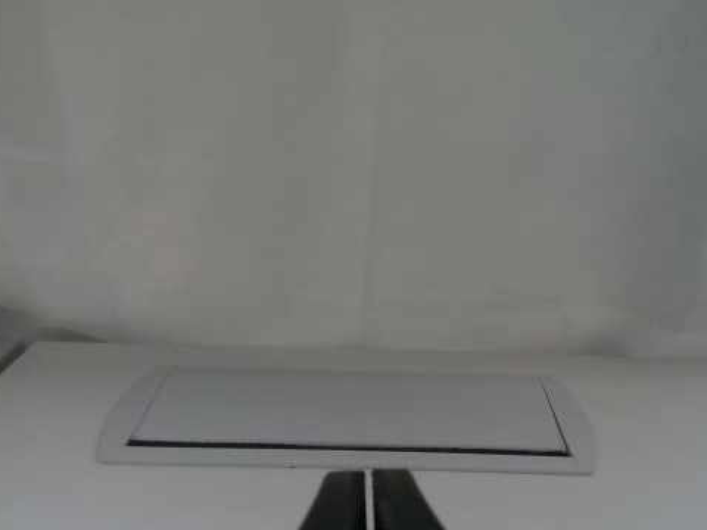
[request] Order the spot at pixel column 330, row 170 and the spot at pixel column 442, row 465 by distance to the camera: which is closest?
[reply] I'd say the spot at pixel column 442, row 465.
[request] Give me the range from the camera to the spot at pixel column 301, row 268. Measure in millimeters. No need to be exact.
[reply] The spot at pixel column 301, row 268 sits about 555 mm away.
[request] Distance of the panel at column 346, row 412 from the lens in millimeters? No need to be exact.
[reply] 494 mm.
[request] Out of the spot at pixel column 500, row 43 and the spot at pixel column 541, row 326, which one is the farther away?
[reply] The spot at pixel column 541, row 326 is the more distant one.
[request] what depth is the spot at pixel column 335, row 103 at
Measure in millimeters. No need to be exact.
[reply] Maybe 489 mm.
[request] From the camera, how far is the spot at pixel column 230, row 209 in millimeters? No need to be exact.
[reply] It's roughly 536 mm from the lens.
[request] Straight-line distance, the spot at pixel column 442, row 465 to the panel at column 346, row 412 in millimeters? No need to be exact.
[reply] Best guess: 90 mm.
